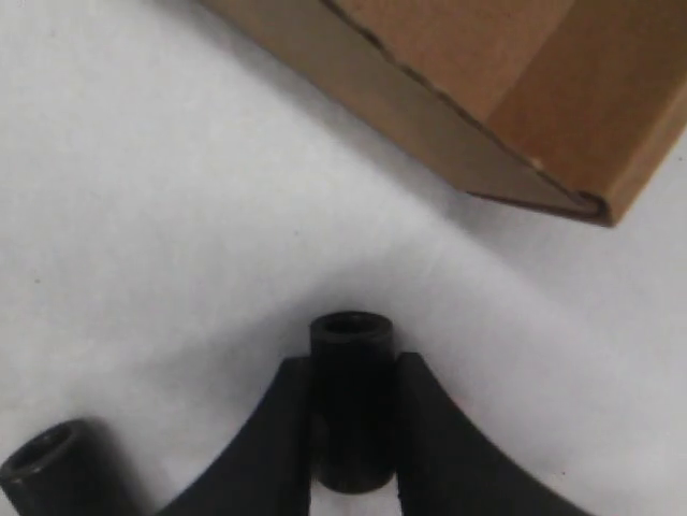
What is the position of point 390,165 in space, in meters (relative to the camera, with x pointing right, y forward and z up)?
(0.009, 0.109, 0.015)

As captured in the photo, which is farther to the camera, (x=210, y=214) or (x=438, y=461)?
(x=210, y=214)

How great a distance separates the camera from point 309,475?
8.5 cm

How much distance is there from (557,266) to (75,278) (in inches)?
4.02

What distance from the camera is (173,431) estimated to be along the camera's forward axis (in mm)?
110

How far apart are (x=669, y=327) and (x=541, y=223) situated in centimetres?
4.6

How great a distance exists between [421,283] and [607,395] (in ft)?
0.19

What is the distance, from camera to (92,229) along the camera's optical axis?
0.10 m

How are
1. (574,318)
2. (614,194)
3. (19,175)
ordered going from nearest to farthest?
1. (614,194)
2. (19,175)
3. (574,318)

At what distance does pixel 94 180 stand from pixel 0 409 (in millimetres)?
48

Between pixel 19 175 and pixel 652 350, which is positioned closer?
pixel 19 175

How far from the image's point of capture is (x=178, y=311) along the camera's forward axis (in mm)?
105

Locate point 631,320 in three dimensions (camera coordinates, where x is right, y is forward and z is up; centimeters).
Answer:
(7.0, 12.9, -2.1)

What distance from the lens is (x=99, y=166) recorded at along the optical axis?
97 mm

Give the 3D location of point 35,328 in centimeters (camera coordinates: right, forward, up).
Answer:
(-5.9, 10.0, -1.8)

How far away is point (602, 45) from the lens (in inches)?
3.57

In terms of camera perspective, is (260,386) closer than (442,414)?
No

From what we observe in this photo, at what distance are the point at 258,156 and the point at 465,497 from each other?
68mm

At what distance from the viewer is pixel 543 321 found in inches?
4.88

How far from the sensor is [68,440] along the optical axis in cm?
9.9

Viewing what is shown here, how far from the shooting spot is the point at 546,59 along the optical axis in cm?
10.5

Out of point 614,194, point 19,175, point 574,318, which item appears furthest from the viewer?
point 574,318

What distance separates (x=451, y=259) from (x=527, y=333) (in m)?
0.03
